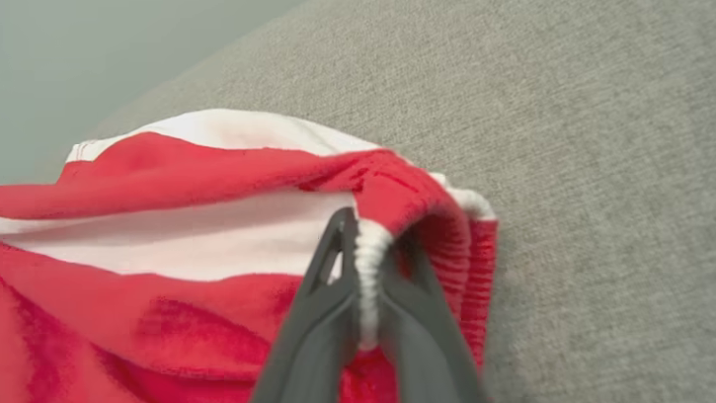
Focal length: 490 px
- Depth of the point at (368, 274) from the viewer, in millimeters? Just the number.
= 84
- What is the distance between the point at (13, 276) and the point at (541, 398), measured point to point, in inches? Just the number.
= 7.3
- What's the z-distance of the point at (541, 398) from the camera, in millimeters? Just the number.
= 100
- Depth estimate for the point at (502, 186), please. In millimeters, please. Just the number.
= 134
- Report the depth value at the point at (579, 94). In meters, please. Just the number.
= 0.139
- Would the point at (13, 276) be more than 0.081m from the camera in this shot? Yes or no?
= yes
